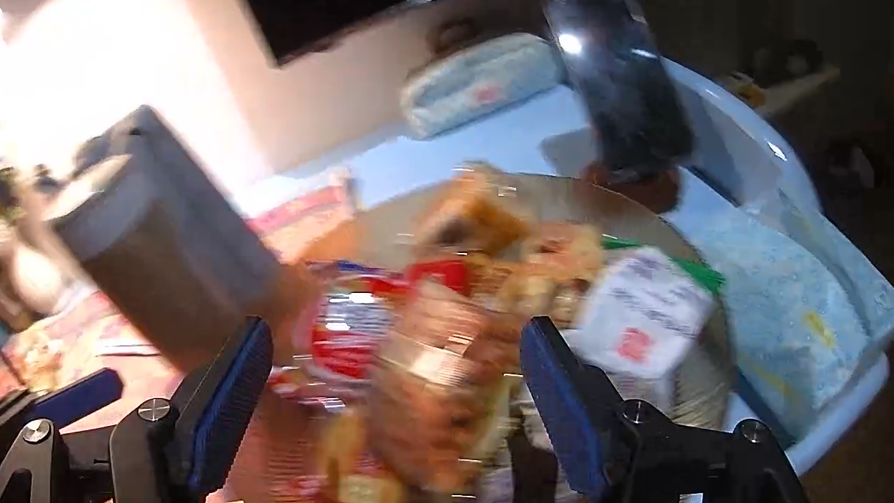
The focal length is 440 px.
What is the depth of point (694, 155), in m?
0.256
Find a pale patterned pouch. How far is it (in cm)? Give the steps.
Pixel: (480, 88)
Edges: (465, 48), (492, 113)
Span in pixels = √((492 - 465)² + (113 - 48)²) = 70 px
Actual span ≈ 8.4 cm
Depth = focal length · actual span / span in pixels = 440 · 8.4 / 70 = 52.8 cm
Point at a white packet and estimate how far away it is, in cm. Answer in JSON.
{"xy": [638, 310], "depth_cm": 15.5}
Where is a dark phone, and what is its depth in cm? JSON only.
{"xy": [623, 88], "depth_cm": 28.1}
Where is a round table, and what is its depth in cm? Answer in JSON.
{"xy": [732, 128], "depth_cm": 24.1}
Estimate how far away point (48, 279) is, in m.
0.577
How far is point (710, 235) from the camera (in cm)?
19.9
